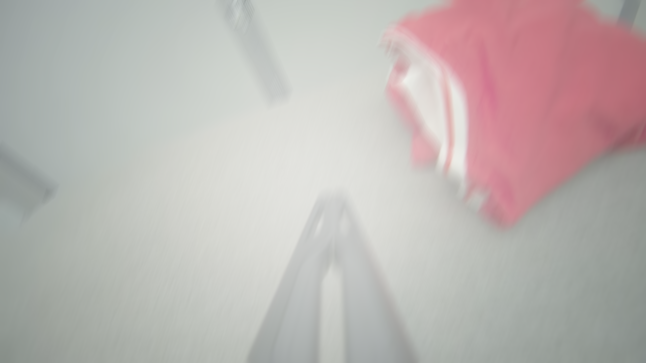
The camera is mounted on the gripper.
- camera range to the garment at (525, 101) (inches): 6.0
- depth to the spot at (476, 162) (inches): 6.1
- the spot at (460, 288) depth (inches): 5.6
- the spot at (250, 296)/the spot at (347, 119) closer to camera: spot at (250, 296)
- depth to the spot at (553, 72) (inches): 6.1
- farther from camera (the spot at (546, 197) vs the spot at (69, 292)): spot at (69, 292)
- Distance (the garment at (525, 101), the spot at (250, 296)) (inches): 8.8
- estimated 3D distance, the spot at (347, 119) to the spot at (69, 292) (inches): 13.8
